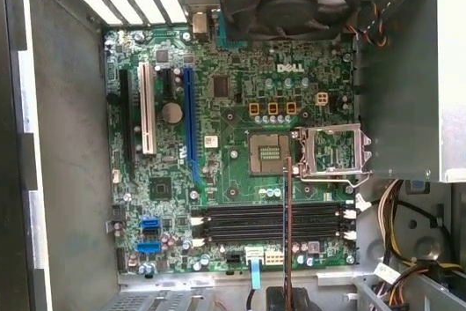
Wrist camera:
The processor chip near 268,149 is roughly 3.9 centimeters across.
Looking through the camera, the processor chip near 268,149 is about 34.8 centimeters away.
